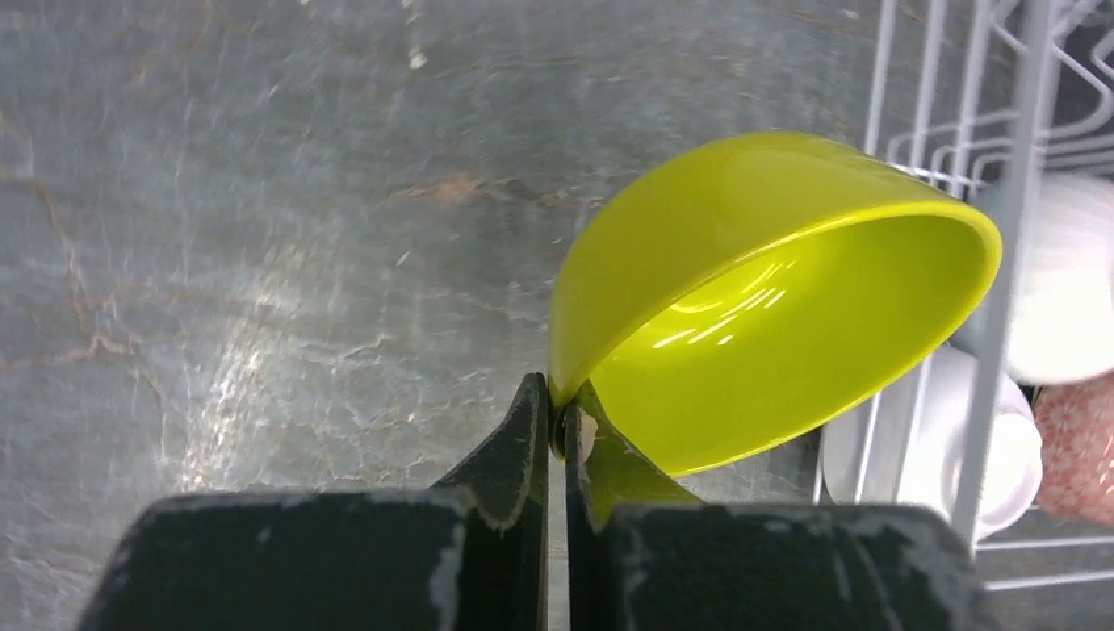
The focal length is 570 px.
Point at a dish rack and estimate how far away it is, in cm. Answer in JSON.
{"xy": [1000, 137], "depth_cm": 33.8}
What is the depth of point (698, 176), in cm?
12.0
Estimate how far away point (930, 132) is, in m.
0.33
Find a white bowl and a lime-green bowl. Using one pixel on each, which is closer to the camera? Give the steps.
White bowl: pixel (1062, 321), depth ≈ 26.8 cm
Lime-green bowl: pixel (779, 270), depth ≈ 18.1 cm
Compare the depths: 18.1 < 26.8
Answer: lime-green bowl
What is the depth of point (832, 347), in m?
0.18
